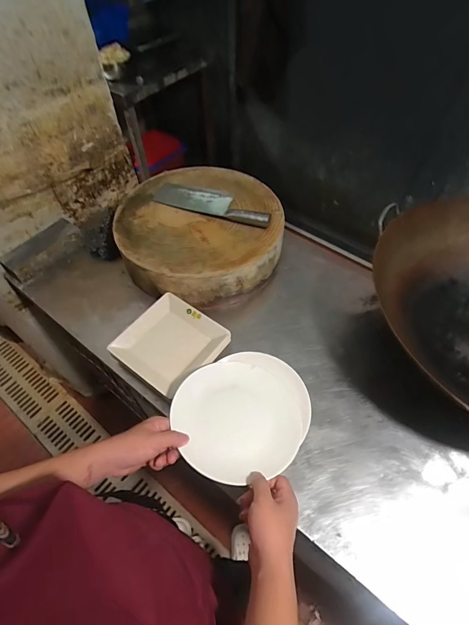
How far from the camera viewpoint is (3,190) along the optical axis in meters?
0.844

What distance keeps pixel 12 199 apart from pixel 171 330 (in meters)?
0.543

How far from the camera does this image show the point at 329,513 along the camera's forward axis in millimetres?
586

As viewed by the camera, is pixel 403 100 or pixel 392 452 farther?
pixel 403 100

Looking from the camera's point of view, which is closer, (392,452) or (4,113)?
(392,452)

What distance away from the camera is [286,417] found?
61.3cm

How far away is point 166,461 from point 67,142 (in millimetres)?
858

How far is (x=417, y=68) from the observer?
139.3 centimetres

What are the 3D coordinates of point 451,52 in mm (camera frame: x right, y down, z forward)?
(817, -979, 1296)

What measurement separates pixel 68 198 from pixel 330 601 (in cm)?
151.1

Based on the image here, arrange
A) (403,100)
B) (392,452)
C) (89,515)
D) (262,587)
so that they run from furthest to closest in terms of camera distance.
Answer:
1. (403,100)
2. (392,452)
3. (262,587)
4. (89,515)

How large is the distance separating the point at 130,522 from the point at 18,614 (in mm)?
154

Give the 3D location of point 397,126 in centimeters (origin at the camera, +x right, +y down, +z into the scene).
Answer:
(74.6, -85.3, 157.7)

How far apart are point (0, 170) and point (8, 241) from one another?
0.178 m

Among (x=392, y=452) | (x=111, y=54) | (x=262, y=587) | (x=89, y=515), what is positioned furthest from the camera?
(x=111, y=54)

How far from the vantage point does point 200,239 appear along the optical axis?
2.729 ft

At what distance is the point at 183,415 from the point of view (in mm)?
580

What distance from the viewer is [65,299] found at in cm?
89.2

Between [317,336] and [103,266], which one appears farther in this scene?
[103,266]

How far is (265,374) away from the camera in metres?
0.664

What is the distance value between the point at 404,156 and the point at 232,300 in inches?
52.64

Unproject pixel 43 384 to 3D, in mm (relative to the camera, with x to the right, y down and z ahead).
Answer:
(-925, 350, 1670)

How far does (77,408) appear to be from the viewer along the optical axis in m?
1.606
